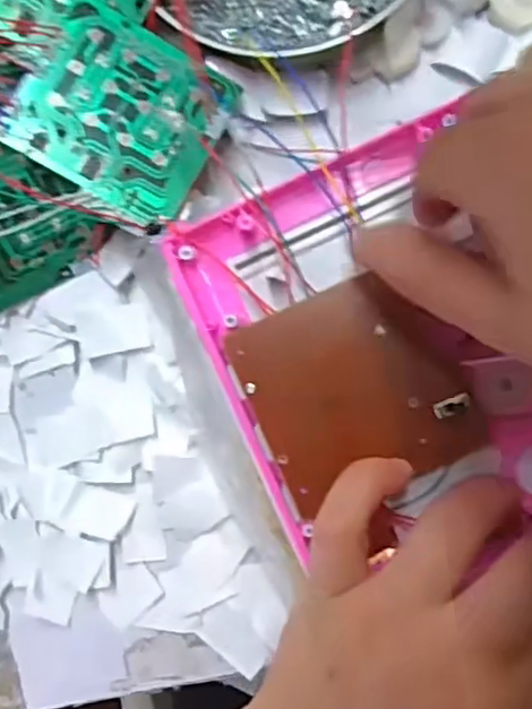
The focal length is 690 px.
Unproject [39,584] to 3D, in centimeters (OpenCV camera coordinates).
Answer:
(-9.9, 10.0, 30.1)

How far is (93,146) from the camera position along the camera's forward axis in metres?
0.269

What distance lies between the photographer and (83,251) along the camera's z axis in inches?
11.91

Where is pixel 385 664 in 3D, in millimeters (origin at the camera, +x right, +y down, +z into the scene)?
(35, 90, 197)

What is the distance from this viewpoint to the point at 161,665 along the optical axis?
11.82 inches

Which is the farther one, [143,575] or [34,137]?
[143,575]

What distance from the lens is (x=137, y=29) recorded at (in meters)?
0.276

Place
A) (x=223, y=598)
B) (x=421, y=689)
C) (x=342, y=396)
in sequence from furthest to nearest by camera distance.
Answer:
1. (x=223, y=598)
2. (x=342, y=396)
3. (x=421, y=689)

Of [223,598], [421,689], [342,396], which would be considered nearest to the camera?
[421,689]

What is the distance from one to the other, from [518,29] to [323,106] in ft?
0.276

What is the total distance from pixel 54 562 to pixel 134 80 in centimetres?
20.3

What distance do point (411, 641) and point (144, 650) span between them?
0.487ft

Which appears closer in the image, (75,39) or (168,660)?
(75,39)

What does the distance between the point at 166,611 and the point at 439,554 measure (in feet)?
0.471

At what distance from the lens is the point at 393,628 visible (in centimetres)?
19.9

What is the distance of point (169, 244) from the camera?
9.74 inches

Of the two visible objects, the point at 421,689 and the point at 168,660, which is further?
the point at 168,660

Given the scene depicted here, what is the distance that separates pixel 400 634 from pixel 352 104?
210 millimetres

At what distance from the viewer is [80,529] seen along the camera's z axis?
0.299 m

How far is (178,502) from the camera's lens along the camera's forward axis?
290mm

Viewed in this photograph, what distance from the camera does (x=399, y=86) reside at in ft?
0.958

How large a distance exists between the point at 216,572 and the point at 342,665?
0.098 meters

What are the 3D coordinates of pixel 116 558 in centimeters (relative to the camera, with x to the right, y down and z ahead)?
(-6.4, 8.8, 29.7)
